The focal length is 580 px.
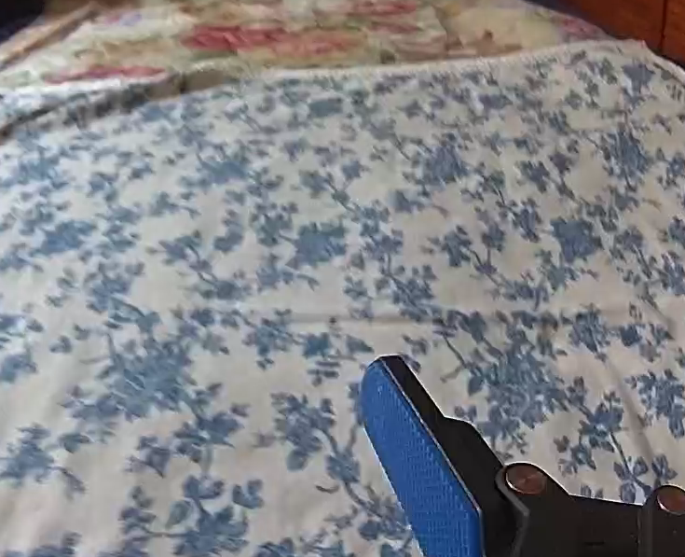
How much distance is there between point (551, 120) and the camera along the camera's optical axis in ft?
2.176

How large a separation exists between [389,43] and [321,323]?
0.735 meters

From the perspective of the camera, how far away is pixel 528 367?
0.355 meters

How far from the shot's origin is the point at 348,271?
1.444ft

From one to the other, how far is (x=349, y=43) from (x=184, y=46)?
316mm

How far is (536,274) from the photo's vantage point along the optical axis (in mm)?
438

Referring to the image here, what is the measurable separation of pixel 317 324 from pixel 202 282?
99 mm

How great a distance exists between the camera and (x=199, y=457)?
0.285 m

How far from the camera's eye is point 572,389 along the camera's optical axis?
336 mm

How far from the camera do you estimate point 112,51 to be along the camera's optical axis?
3.210 ft

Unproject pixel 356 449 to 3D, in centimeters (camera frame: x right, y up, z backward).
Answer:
(1.1, -9.0, -29.9)

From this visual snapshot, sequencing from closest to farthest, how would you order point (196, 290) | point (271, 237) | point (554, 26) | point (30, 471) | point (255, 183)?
point (30, 471)
point (196, 290)
point (271, 237)
point (255, 183)
point (554, 26)

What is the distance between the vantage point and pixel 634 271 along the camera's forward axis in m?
0.434

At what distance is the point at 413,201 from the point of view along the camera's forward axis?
52.2 centimetres

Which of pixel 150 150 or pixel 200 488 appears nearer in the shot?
pixel 200 488

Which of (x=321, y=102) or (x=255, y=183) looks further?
(x=321, y=102)

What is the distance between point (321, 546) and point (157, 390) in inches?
5.60

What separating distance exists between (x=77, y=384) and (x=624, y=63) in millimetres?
785

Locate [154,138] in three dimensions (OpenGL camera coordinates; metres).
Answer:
(-0.223, 0.167, -0.646)

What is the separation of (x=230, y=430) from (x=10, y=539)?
5.14 inches

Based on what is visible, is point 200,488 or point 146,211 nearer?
point 200,488

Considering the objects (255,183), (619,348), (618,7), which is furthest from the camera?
(618,7)

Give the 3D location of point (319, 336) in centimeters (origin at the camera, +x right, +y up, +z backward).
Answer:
(-1.5, -3.8, -37.9)
